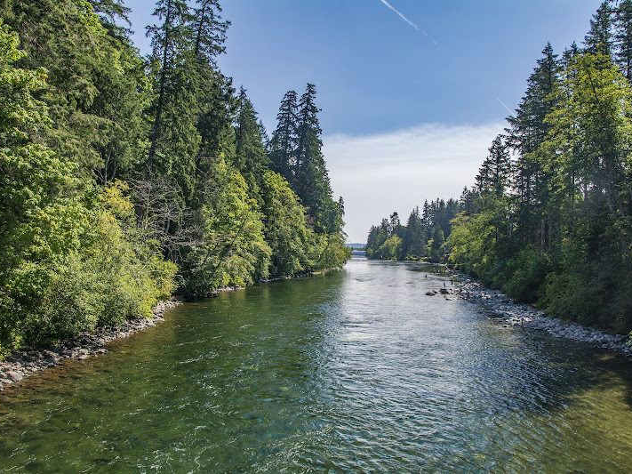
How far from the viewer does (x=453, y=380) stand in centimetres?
1287

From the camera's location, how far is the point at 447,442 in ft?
28.8

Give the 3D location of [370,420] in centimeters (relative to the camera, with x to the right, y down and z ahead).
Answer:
(145, 488, 993)

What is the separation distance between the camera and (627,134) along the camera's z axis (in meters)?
17.9

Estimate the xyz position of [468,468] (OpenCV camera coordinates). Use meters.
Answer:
(3.21, 4.84, 7.73)

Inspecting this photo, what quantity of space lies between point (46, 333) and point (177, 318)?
8.13m

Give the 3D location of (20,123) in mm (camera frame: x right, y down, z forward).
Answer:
(-8646, -3329, 11236)

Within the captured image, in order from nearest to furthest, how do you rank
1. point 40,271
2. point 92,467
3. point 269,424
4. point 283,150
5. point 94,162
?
point 92,467 < point 269,424 < point 40,271 < point 94,162 < point 283,150

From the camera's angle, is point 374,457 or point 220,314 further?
point 220,314

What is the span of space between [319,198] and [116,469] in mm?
63684

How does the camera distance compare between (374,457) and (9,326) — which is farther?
(9,326)

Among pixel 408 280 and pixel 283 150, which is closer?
pixel 408 280

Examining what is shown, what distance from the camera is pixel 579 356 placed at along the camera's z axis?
15447 millimetres

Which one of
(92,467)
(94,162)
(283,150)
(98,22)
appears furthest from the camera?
(283,150)

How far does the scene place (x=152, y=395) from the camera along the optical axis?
11.0 meters

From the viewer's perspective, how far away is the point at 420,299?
107 feet

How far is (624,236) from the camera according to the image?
18920mm

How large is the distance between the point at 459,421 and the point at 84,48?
67.7 ft

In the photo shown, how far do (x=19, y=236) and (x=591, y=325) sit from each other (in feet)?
81.9

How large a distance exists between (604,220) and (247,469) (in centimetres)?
2185

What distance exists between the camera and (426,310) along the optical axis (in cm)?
2678

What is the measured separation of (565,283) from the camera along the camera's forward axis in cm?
2348

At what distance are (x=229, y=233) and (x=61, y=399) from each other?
24201 millimetres
